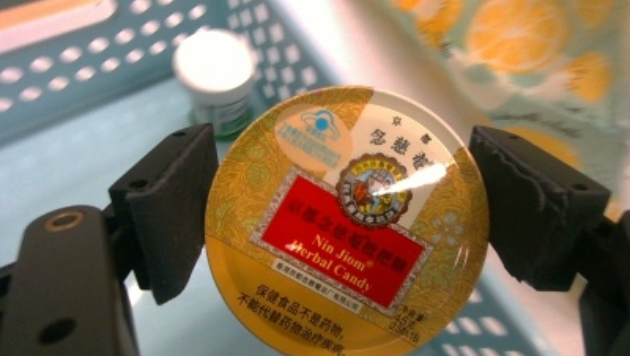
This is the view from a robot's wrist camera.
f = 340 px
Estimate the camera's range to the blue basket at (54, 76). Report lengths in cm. 19.1cm from the camera.
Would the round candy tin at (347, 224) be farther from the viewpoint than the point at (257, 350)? No
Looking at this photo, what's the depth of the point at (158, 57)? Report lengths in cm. Somewhere near 21.9cm.
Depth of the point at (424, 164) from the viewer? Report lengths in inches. That's 3.0in.
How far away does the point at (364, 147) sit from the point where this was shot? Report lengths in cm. Somewhere near 7.5cm.
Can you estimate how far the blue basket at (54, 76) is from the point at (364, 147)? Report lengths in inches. It comes to 7.9in.
